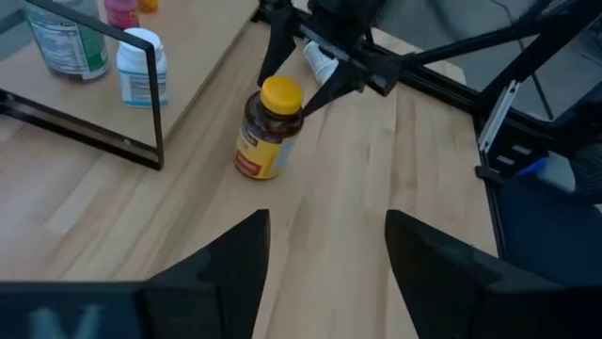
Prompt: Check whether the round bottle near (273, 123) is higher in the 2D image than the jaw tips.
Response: Yep.

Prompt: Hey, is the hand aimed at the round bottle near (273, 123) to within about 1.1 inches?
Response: Nope.

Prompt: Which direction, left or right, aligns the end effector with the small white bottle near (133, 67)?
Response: Left.

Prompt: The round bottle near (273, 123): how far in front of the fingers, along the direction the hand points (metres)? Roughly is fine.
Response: 0.24 metres.

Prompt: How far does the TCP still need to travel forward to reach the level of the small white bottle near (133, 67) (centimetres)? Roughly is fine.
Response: 24 centimetres.

